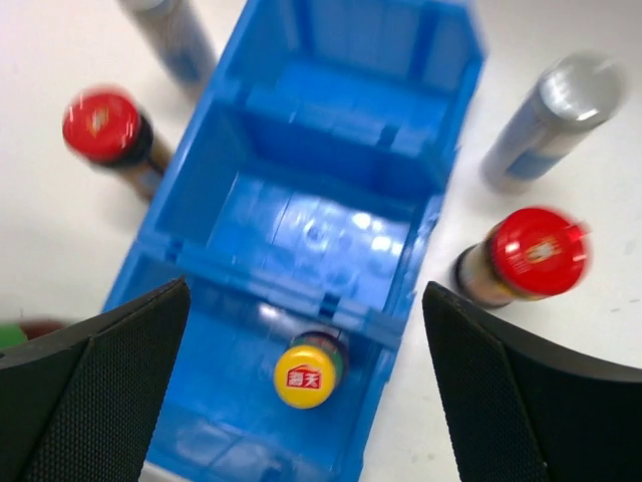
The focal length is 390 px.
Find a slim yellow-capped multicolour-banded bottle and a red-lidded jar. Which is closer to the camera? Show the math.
Slim yellow-capped multicolour-banded bottle: at (308, 372), depth ≈ 21.2 cm
Red-lidded jar: at (532, 256), depth ≈ 27.6 cm
Compare the depths: 21.2 < 27.6
Closer to the camera: slim yellow-capped multicolour-banded bottle
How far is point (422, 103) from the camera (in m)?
0.456
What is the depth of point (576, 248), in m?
0.274
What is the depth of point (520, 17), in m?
0.478
